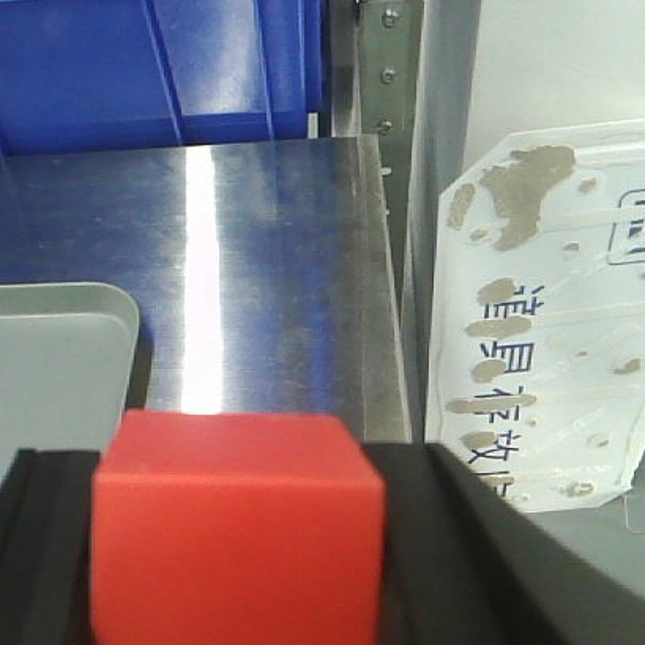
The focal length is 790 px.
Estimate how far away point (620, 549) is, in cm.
109.0
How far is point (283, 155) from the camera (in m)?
0.503
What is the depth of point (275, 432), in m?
0.104
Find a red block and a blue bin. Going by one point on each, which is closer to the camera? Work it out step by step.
Red block: pixel (237, 522), depth: about 8.6 cm
Blue bin: pixel (90, 41), depth: about 48.2 cm
Comparison: 8.6 < 48.2
Closer to the camera: red block
